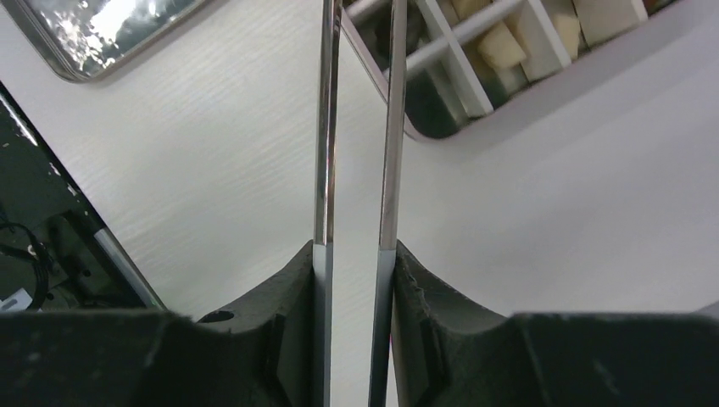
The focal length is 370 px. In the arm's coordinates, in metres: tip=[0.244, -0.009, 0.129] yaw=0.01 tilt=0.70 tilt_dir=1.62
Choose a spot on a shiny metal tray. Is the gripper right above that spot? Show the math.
Shiny metal tray: pixel (86, 34)
Going straight down, the gripper lands at: (361, 196)
Error right in the picture ≈ -0.195 m
Error up in the picture ≈ 0.116 m
Picture right, in the arm's axes = (cos(yaw), sin(yaw)) = (cos(0.01), sin(0.01)) = (1.000, 0.010)
Picture up, in the arm's axes = (-sin(yaw), cos(yaw)) = (-0.010, 1.000)
Move = error right × picture right + error up × picture up = -0.195 × (1.000, 0.010) + 0.116 × (-0.010, 1.000) = (-0.196, 0.114) m
Target = tip + move = (0.244, -0.009) + (-0.196, 0.114) = (0.048, 0.105) m
Distance to move = √((-0.196)² + 0.114²) = 0.227 m
Lined up (within 0.02 m)? 0.227 ≥ 0.02, so no
